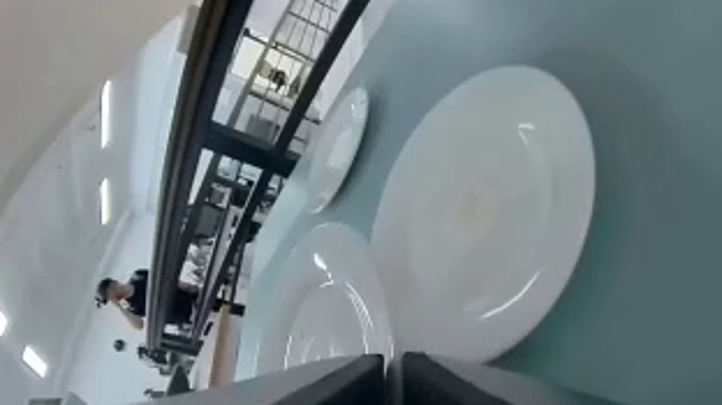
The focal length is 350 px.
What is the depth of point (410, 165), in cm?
22.5
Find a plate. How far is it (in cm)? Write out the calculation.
Position in the image: (334, 149)
Edge pixels: (306, 205), (363, 91)
Size in the image = sqrt((363 - 306)^2 + (205 - 91)^2) = 127 px
Real size: about 15.4 cm
Depth = focal length * real size / size in the image = 350 * 15.4 / 127 = 42.4 cm
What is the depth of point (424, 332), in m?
0.163
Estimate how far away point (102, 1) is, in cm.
280.6
